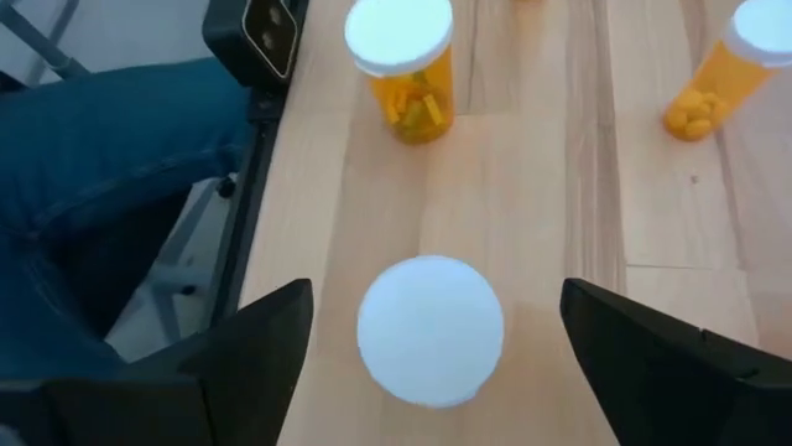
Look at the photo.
Is the white cap located at (400, 30) still farther away than 18 centimetres along the line the tool tip is pointing? Return a boolean.
Answer: false
So if I just push forward from here, do I pass within 5 centimetres of the white cap located at (400, 30)? Return a boolean.
Answer: false
